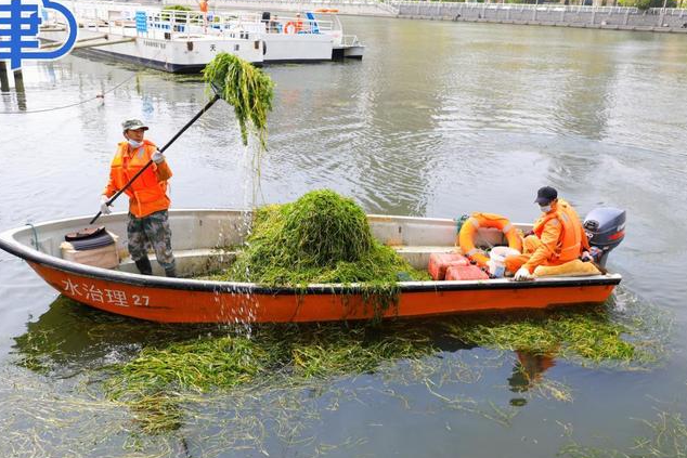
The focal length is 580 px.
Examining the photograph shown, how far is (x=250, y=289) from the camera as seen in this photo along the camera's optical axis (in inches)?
262

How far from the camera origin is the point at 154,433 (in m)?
5.42

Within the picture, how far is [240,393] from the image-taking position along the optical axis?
5.99 metres

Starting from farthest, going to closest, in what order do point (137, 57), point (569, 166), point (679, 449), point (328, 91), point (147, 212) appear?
point (137, 57), point (328, 91), point (569, 166), point (147, 212), point (679, 449)

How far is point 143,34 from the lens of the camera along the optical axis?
29.5 meters

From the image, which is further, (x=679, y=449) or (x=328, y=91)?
(x=328, y=91)

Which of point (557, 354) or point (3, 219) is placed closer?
point (557, 354)

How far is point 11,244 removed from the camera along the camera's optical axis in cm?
647

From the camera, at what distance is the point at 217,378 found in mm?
6157

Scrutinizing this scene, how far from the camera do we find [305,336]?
6991 mm

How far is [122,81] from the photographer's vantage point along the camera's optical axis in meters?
25.7

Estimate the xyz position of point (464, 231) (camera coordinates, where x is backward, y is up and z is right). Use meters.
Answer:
(-8.44, -0.03, 1.74)

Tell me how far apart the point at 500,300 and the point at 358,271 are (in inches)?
75.6

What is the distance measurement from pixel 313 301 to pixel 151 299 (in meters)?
1.90

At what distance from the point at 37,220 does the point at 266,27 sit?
24962mm

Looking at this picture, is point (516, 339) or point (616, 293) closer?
point (516, 339)

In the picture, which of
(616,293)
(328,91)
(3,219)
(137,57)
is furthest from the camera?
(137,57)

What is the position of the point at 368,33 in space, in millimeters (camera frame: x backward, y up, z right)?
(-61710, 20896, 2703)

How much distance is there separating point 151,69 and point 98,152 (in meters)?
15.9

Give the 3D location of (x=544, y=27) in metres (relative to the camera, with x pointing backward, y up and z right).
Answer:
(-76.66, 26.49, 26.39)

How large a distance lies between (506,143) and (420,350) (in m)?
11.6

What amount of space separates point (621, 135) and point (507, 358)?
14095 mm

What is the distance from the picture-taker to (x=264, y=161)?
14.5 m
